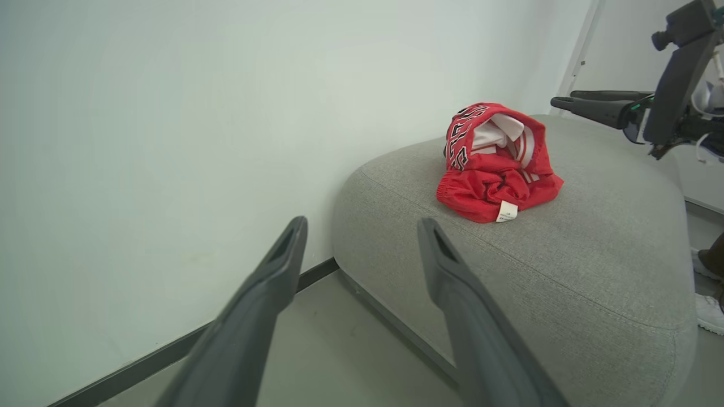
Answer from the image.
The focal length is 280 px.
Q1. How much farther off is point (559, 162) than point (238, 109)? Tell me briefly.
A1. Around 14.6 cm deeper.

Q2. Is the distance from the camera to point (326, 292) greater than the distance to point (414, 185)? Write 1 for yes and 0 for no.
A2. 1

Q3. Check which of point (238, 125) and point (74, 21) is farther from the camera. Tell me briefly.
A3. I'd go with point (238, 125).

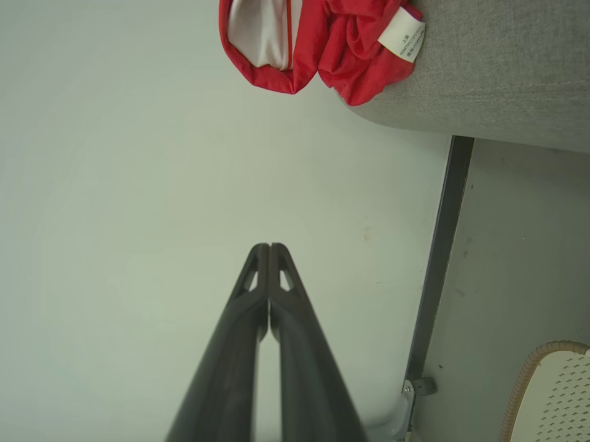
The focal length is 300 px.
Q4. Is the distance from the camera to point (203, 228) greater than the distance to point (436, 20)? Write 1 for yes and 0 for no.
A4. 1

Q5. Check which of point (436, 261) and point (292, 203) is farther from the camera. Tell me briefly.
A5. I'd go with point (436, 261).

